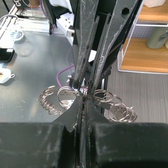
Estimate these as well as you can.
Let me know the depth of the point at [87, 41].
about 13.5 cm
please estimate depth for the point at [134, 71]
about 58.6 cm
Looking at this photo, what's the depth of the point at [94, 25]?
about 13.7 cm
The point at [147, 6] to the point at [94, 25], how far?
about 36.2 cm
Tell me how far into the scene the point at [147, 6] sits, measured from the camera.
about 40.1 cm
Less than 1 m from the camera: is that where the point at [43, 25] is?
yes
